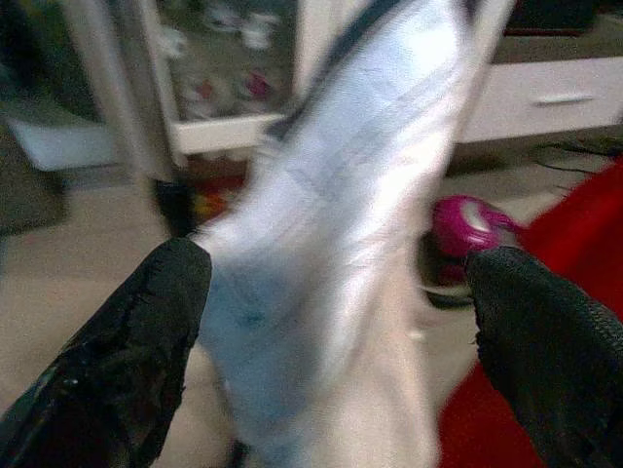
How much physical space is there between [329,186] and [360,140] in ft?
0.077

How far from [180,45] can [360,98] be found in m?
0.640

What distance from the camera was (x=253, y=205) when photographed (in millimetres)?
197

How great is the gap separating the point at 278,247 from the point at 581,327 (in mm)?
136

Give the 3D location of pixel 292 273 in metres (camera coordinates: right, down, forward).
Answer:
(-0.009, 0.020, 0.179)

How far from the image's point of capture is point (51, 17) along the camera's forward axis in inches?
36.91

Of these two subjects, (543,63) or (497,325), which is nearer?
(497,325)

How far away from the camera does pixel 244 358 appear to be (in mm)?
193

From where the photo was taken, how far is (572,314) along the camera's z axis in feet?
0.221

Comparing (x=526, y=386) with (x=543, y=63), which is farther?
(x=543, y=63)

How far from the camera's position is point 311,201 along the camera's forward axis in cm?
17.7

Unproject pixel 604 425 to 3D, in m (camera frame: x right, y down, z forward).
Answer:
(0.044, 0.030, 0.060)

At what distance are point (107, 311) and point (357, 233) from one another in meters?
0.101

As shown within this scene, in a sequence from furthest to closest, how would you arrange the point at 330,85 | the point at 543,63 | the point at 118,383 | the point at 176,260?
the point at 543,63, the point at 330,85, the point at 176,260, the point at 118,383

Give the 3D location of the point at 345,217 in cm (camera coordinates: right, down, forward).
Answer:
(1.3, -0.5, 16.0)

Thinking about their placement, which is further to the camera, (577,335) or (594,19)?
(594,19)

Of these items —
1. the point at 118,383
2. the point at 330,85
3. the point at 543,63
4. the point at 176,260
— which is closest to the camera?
the point at 118,383

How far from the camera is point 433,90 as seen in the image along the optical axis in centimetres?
15.2

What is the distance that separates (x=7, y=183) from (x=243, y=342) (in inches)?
41.13

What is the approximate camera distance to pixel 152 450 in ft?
0.224

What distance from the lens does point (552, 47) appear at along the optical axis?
2.785ft

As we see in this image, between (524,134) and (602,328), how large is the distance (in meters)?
1.078

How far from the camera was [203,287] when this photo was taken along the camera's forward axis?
0.314 feet
